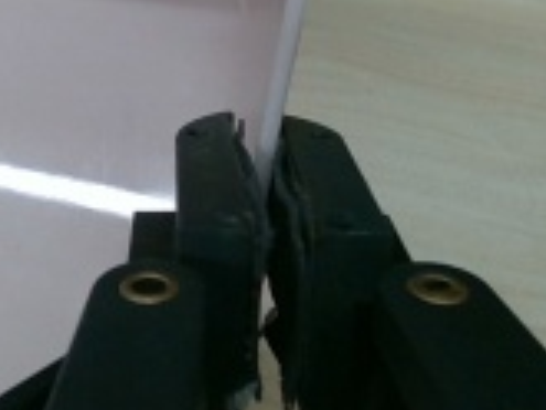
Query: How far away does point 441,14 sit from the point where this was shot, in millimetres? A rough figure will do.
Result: About 284 millimetres
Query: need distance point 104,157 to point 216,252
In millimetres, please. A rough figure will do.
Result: About 103 millimetres
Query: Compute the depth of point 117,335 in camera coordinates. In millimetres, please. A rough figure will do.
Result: About 65 millimetres
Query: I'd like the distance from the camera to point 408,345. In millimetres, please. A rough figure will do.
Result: About 67 millimetres
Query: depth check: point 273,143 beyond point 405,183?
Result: No
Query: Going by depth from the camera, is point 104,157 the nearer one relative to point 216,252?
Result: No
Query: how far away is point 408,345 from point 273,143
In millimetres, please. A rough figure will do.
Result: About 44 millimetres
